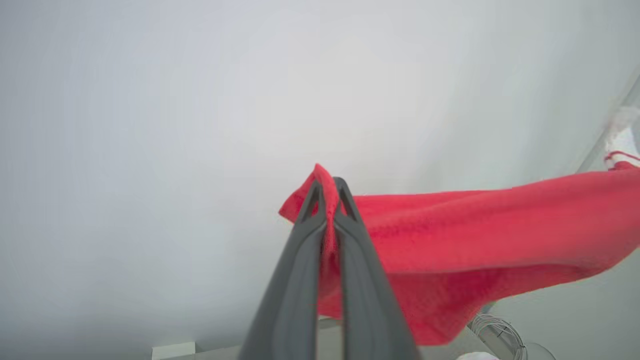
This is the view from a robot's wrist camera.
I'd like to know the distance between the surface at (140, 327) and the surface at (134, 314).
3.1 cm

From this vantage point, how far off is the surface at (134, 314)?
42.7 cm

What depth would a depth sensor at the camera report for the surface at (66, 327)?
38.8 cm

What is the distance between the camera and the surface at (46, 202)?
32.4 cm

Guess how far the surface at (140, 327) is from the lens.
43.6 cm

